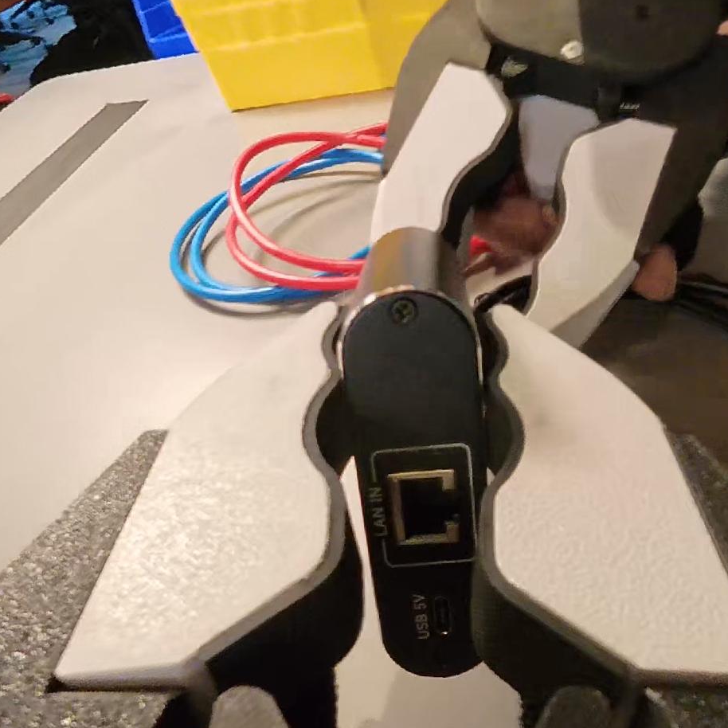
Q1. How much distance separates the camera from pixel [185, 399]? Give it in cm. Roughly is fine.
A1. Estimated at 29 centimeters.

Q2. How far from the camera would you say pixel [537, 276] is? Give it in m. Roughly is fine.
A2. That's 0.17 meters.

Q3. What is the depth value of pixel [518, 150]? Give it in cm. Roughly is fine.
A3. 20 centimeters from the camera.

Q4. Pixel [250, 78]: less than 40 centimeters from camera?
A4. Nope

